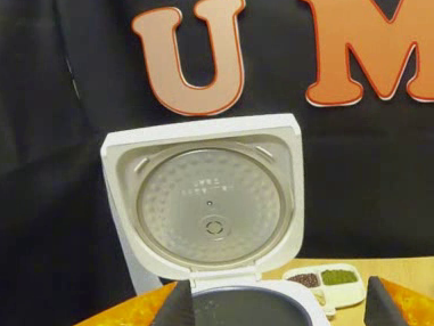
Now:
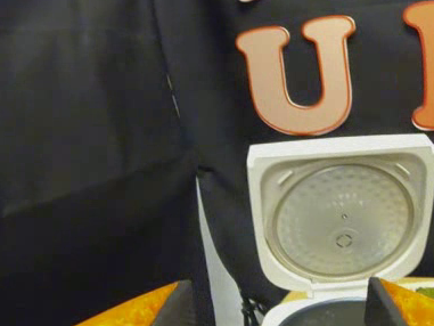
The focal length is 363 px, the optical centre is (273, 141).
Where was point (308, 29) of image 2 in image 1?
[199, 8]
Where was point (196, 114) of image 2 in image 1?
[95, 100]
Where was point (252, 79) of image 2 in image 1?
[147, 61]
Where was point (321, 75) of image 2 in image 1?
[213, 54]
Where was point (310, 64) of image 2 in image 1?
[202, 43]
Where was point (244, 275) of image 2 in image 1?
hidden
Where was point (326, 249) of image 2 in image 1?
[197, 236]
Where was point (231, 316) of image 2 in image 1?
hidden
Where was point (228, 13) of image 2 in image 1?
out of view
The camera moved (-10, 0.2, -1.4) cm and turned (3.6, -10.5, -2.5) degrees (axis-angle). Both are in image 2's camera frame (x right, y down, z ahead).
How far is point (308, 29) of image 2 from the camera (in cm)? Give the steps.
Same point in image 1: (199, 8)
Lens distortion: too large to triangulate
Depth ~ 88.0 cm
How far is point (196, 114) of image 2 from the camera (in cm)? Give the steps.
Same point in image 1: (95, 100)
Lens distortion: too large to triangulate
Depth ~ 109.8 cm
